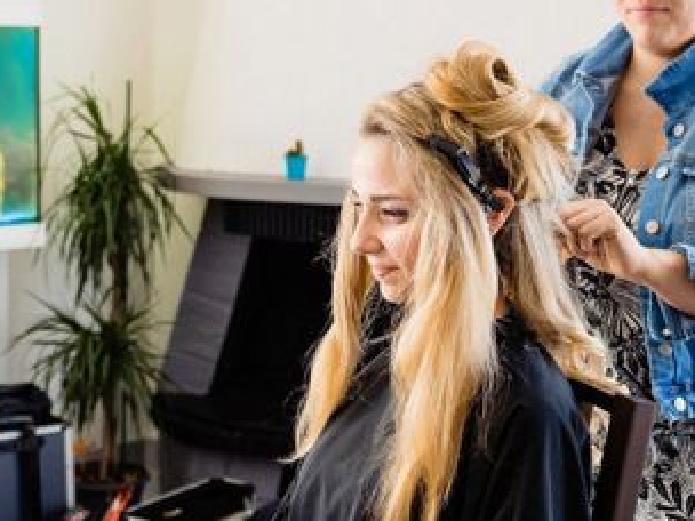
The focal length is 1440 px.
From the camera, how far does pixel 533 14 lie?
363cm

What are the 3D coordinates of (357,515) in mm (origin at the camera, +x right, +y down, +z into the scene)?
(10, 251, 1424)

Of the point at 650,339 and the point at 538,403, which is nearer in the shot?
the point at 538,403

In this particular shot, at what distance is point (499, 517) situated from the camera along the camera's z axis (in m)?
1.33

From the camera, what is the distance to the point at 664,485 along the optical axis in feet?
6.02

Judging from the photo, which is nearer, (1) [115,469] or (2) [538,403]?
(2) [538,403]

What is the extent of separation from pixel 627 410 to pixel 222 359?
8.22 feet

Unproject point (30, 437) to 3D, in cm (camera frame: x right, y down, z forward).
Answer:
(-74, 41, 332)

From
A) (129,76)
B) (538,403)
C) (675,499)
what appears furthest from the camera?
(129,76)

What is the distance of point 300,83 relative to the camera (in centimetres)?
377

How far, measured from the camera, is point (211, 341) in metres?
3.84

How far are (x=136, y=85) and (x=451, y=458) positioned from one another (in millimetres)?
3125

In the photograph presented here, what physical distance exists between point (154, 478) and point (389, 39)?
59.0 inches

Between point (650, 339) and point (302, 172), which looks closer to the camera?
point (650, 339)

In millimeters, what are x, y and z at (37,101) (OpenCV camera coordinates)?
(-788, -405, 3618)

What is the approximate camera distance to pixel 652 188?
1.88 metres

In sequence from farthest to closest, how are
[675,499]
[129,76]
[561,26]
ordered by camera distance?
[129,76]
[561,26]
[675,499]

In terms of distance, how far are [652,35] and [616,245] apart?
0.34 m

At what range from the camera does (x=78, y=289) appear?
3893 millimetres

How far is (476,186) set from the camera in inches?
56.4

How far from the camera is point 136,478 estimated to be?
149 inches

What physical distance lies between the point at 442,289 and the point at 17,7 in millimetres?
2381

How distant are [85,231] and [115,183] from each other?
152 millimetres
